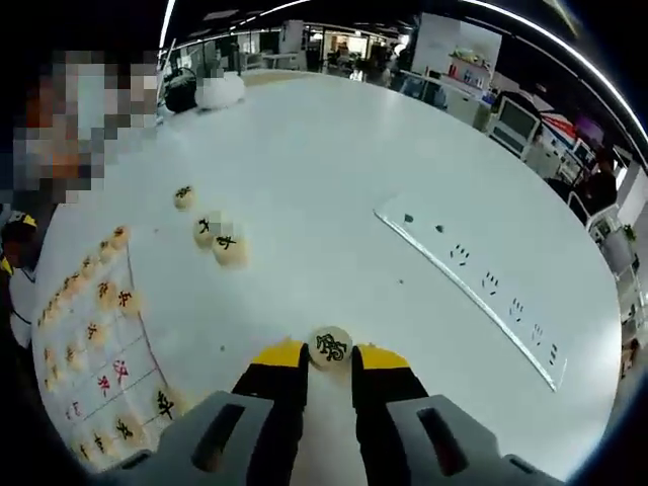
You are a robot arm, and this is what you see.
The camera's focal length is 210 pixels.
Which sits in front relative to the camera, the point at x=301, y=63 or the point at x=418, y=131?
The point at x=418, y=131
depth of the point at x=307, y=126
Approximately 315 mm
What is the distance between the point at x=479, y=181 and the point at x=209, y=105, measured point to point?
Approximately 597 mm
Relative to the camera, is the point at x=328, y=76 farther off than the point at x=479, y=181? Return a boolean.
True
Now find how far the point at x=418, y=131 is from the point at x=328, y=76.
Approximately 661 mm
